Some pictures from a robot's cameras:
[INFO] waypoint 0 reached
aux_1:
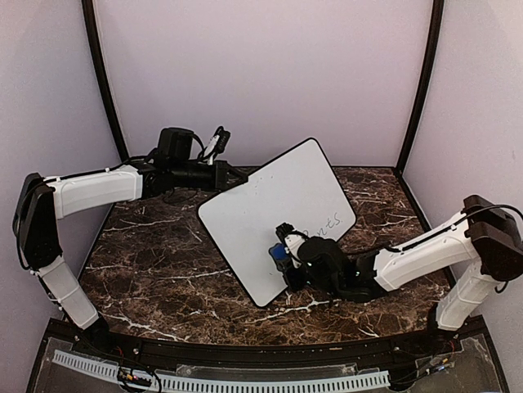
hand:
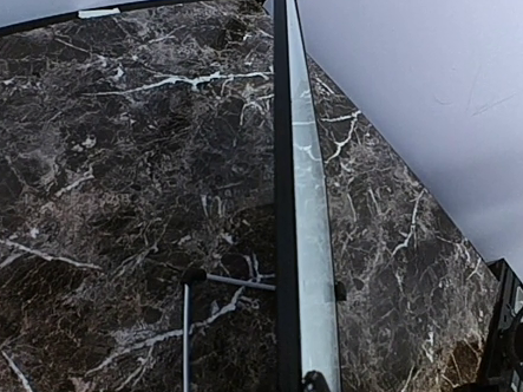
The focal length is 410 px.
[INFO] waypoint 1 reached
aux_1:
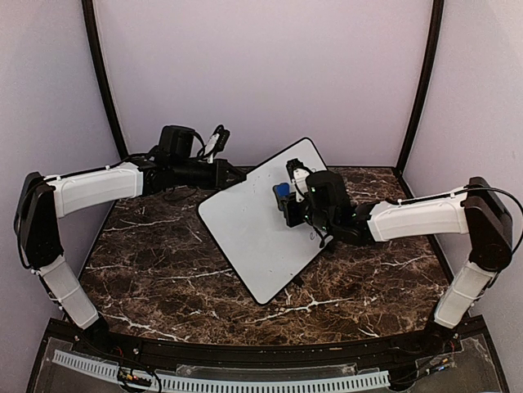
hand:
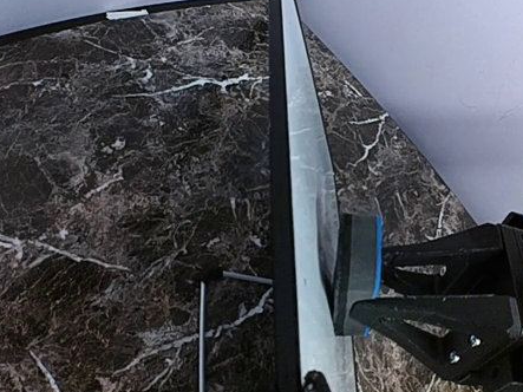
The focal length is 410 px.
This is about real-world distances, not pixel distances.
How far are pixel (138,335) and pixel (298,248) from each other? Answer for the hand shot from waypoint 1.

around 23.3 cm

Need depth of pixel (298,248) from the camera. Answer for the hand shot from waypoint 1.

around 11.3 cm

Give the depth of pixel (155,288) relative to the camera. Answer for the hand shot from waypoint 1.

around 32.3 cm

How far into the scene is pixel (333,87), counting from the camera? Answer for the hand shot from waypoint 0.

around 66.8 cm

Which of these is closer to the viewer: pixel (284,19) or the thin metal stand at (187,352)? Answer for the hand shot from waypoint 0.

pixel (284,19)

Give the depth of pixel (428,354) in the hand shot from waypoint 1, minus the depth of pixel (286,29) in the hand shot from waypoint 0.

3.6 cm

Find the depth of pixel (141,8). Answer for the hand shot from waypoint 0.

around 51.0 cm

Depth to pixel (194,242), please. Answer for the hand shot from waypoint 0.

around 37.3 cm

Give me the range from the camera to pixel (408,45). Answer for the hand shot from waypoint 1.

around 66.1 cm

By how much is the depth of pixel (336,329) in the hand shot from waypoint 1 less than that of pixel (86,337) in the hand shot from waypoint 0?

8.8 cm

